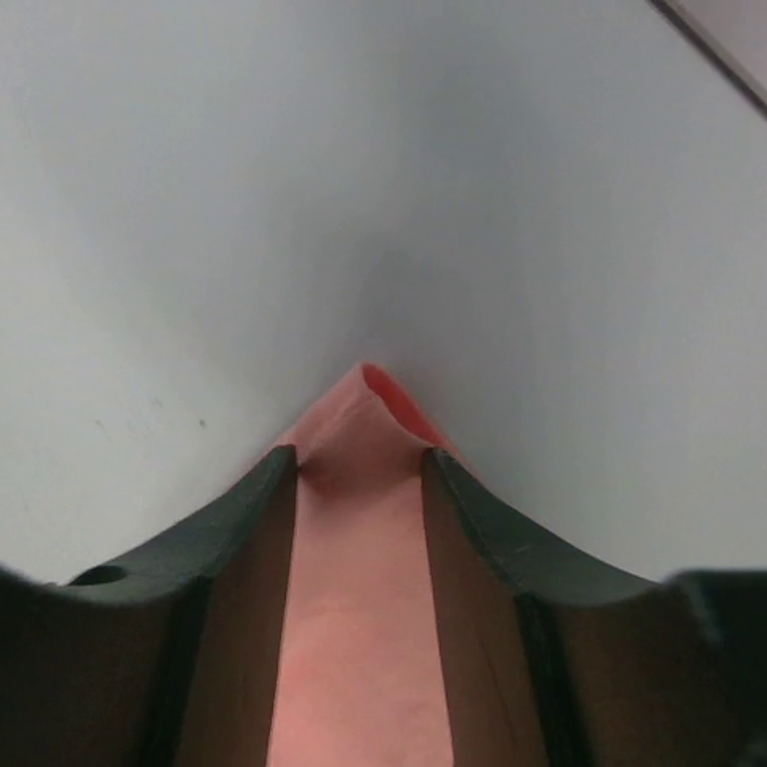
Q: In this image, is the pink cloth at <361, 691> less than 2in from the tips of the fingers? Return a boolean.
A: False
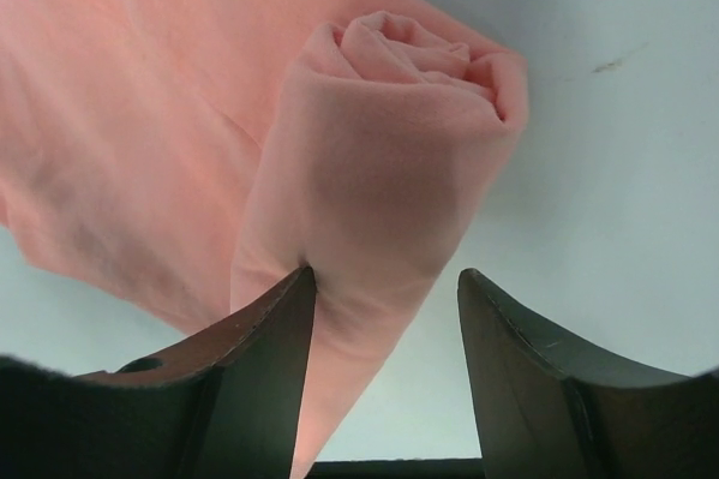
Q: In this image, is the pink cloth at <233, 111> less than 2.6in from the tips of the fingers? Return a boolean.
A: False
